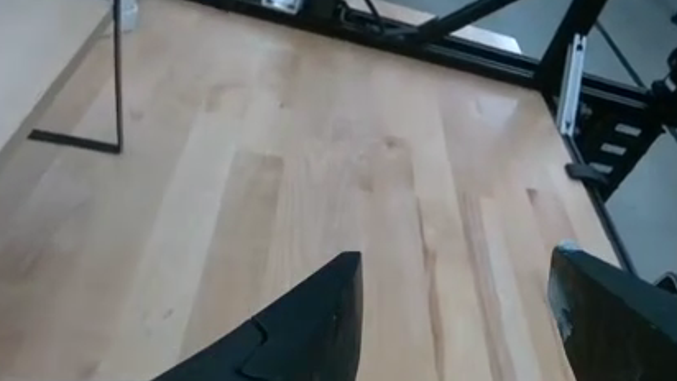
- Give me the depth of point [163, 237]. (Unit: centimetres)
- 45.0 centimetres
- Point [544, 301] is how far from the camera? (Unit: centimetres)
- 49.2 centimetres
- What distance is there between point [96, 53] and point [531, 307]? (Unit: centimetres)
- 52.5 centimetres
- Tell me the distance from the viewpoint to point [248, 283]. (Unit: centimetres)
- 43.5 centimetres
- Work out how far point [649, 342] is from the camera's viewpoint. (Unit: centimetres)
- 6.6 centimetres
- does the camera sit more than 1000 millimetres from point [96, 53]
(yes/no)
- No
